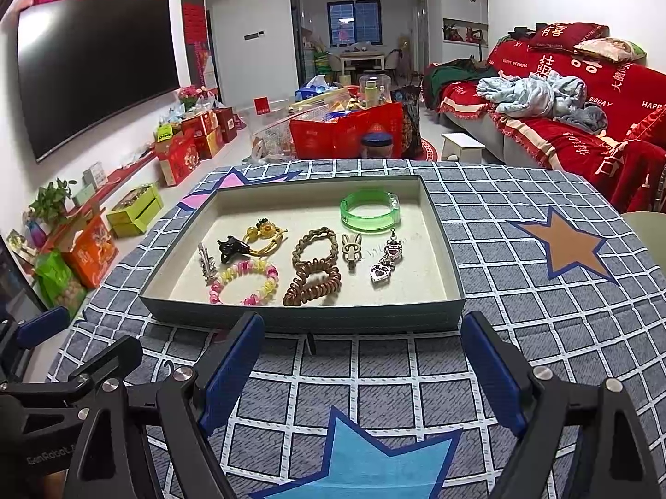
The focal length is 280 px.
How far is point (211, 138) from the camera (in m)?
2.272
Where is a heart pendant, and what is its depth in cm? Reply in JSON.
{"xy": [380, 273], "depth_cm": 26.3}
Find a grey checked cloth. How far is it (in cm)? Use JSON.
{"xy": [408, 388], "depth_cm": 17.8}
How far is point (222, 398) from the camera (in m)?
0.065
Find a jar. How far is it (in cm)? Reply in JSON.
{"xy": [374, 142], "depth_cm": 75.1}
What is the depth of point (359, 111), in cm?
80.5
